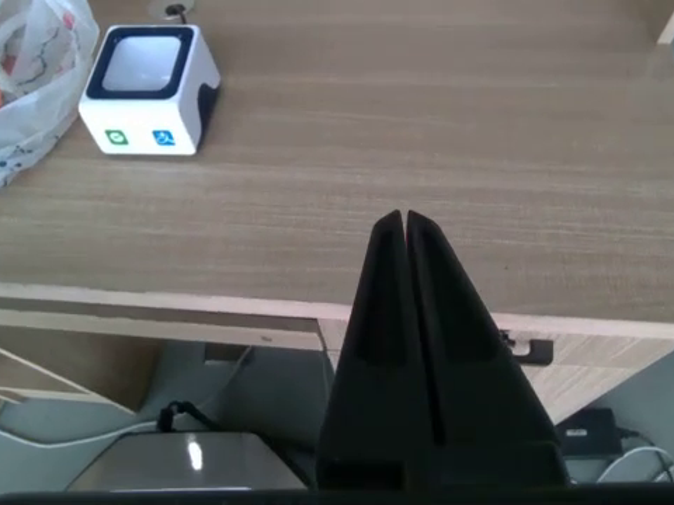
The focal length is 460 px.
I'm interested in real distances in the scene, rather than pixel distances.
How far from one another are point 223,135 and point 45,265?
0.199 meters

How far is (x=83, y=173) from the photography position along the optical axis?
45.6 cm

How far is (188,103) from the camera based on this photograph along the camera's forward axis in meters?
0.431

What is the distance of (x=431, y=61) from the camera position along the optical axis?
511 millimetres

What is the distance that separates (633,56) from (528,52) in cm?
11.9

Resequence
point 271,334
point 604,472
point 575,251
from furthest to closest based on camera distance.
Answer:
1. point 604,472
2. point 271,334
3. point 575,251

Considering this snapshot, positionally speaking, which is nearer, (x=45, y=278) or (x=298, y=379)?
(x=45, y=278)

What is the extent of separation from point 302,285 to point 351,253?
4.9 centimetres

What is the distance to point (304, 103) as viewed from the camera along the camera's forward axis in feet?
1.594

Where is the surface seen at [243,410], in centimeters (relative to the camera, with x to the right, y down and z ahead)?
(-20.5, 35.2, 103.0)

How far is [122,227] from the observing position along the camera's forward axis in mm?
415

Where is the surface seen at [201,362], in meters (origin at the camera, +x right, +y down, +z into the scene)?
(-0.317, 0.260, 1.098)

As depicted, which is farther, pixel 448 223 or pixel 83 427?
pixel 83 427

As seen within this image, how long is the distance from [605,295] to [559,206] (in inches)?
3.52

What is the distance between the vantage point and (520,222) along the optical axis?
388 mm

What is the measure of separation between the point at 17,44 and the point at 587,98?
659 millimetres

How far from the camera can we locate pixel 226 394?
105.2 cm

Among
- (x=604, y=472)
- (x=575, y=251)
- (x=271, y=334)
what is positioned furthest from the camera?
(x=604, y=472)

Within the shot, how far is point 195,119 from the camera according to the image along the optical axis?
0.448 metres

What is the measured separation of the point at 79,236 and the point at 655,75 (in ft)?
1.998

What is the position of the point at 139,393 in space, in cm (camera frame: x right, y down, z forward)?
(-44.9, 32.3, 106.8)

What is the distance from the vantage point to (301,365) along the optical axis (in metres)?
1.072

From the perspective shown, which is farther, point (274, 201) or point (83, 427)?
point (83, 427)
